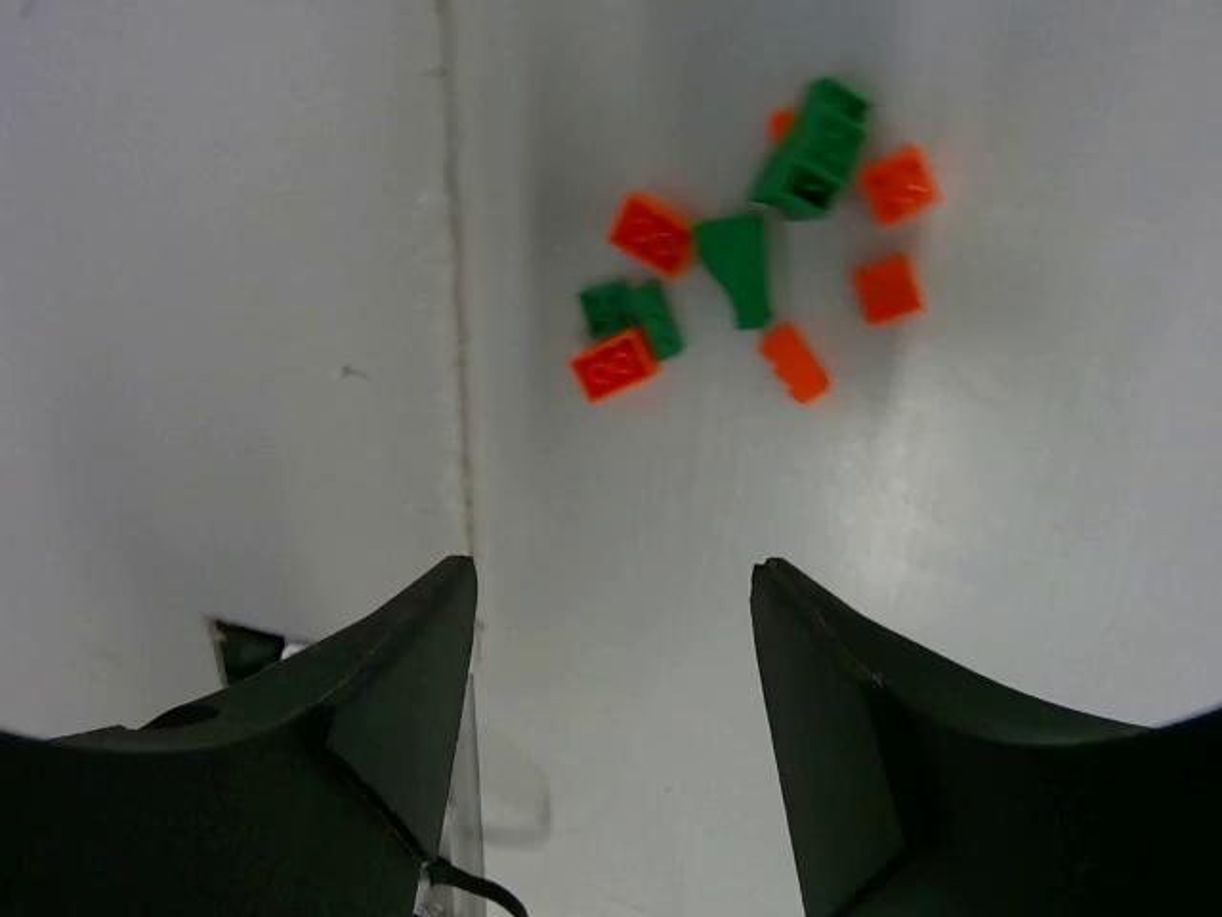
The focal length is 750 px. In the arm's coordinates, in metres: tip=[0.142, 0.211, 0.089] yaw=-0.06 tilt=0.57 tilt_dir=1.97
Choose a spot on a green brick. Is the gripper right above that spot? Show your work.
Green brick: pixel (732, 243)
Spot straight below the gripper: (701, 427)
Gap right in the image ≈ 0.009 m
Gap up in the image ≈ 0.059 m
Image right, in the arm's axes = (cos(yaw), sin(yaw)) = (cos(-0.06), sin(-0.06)) = (0.998, -0.060)
Image up, in the arm's axes = (-sin(yaw), cos(yaw)) = (0.060, 0.998)
Move = gap right × image right + gap up × image up = 0.009 × (0.998, -0.060) + 0.059 × (0.060, 0.998) = (0.013, 0.058) m
Goal = tip + move = (0.142, 0.211) + (0.013, 0.058) = (0.155, 0.269) m
Distance to move = √(0.013² + 0.058²) = 0.059 m
Lined up (within 0.02 m)? 0.059 ≥ 0.02, so no
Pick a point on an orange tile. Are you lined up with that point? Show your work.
Orange tile: pixel (646, 230)
Spot straight below the gripper: (701, 427)
Gap right in the image ≈ -0.017 m
Gap up in the image ≈ 0.062 m
Image right, in the arm's axes = (cos(yaw), sin(yaw)) = (cos(-0.06), sin(-0.06)) = (0.998, -0.060)
Image up, in the arm's axes = (-sin(yaw), cos(yaw)) = (0.060, 0.998)
Move = gap right × image right + gap up × image up = -0.017 × (0.998, -0.060) + 0.062 × (0.060, 0.998) = (-0.013, 0.063) m
Goal = tip + move = (0.142, 0.211) + (-0.013, 0.063) = (0.129, 0.274) m
Distance to move = √((-0.013)² + 0.063²) = 0.064 m
Lined up (within 0.02 m)? 0.064 ≥ 0.02, so no
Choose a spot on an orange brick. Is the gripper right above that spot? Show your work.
Orange brick: pixel (621, 362)
Spot straight below the gripper: (701, 427)
Gap right in the image ≈ -0.024 m
Gap up in the image ≈ 0.023 m
Image right, in the arm's axes = (cos(yaw), sin(yaw)) = (cos(-0.06), sin(-0.06)) = (0.998, -0.060)
Image up, in the arm's axes = (-sin(yaw), cos(yaw)) = (0.060, 0.998)
Move = gap right × image right + gap up × image up = -0.024 × (0.998, -0.060) + 0.023 × (0.060, 0.998) = (-0.023, 0.024) m
Goal = tip + move = (0.142, 0.211) + (-0.023, 0.024) = (0.119, 0.235) m
Distance to move = √((-0.023)² + 0.024²) = 0.033 m
Lined up (within 0.02 m)? 0.033 ≥ 0.02, so no
